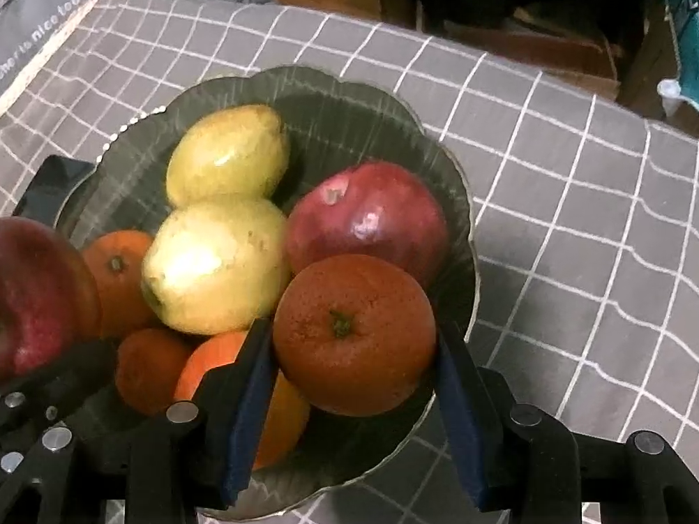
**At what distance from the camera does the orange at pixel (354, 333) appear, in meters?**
0.096 m

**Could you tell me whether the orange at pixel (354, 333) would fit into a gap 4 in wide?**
yes

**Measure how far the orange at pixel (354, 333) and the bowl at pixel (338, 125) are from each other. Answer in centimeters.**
17.1 cm

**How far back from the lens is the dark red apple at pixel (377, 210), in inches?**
6.6 in

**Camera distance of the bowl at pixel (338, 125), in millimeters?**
246 mm

